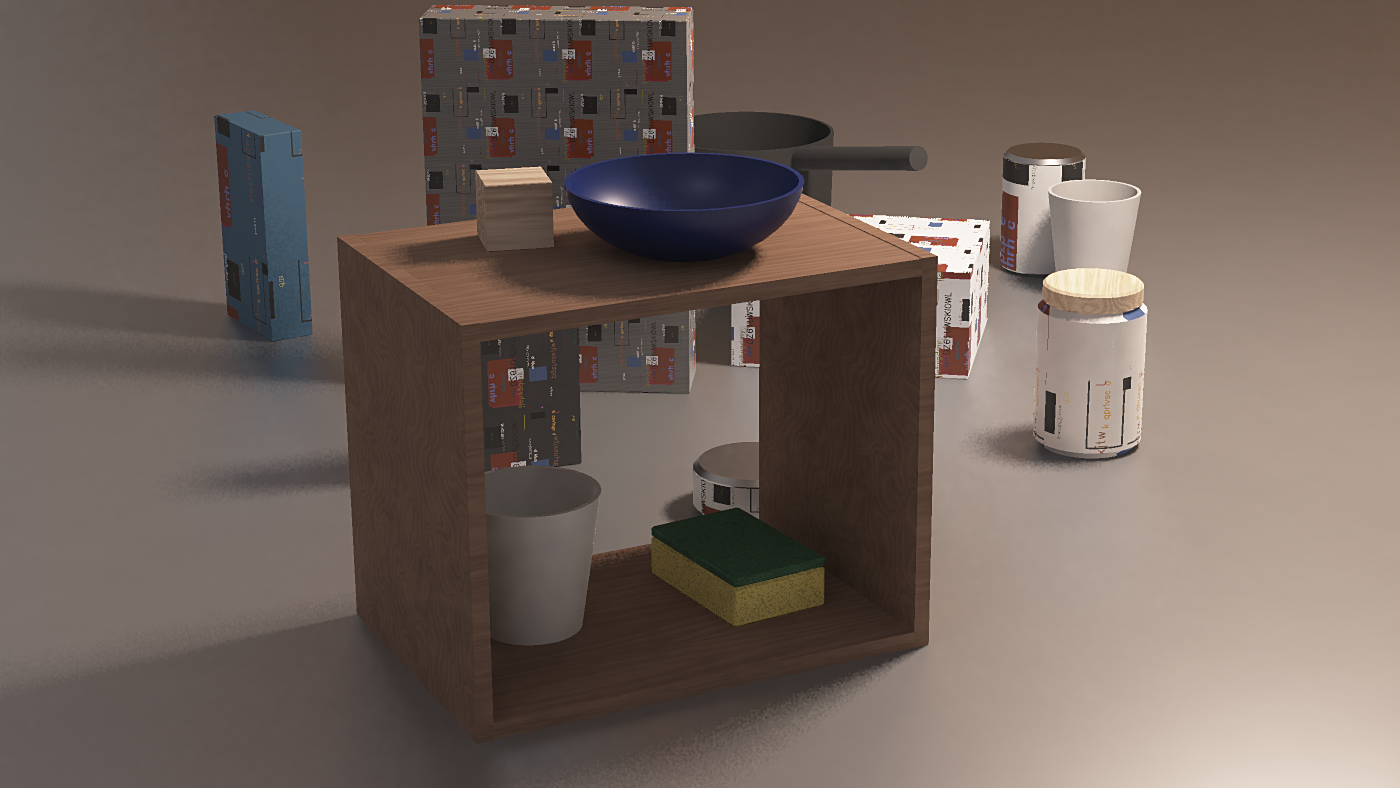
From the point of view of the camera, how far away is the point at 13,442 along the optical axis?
196.0 cm

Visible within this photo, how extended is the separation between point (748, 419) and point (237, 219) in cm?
50.6

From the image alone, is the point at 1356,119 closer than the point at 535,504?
No

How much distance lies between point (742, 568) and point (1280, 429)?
0.56m

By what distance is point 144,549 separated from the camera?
69.10 inches

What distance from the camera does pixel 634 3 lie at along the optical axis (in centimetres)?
369.5

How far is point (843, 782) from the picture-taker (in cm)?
142.7

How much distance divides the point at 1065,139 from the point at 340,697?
5.087 ft

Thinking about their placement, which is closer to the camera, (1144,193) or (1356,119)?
(1144,193)

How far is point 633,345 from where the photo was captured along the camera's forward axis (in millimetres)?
2048

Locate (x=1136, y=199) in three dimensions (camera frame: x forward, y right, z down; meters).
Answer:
(2.261, 0.379, -0.169)

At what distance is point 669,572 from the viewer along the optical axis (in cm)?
165.8

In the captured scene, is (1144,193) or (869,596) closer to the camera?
(869,596)

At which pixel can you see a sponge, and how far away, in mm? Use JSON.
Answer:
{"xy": [738, 566], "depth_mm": 1607}

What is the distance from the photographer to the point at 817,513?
1686 mm

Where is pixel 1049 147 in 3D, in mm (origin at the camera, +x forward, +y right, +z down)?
(2370, 318, -224)

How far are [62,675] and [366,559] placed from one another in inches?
7.66

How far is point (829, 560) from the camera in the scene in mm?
1680
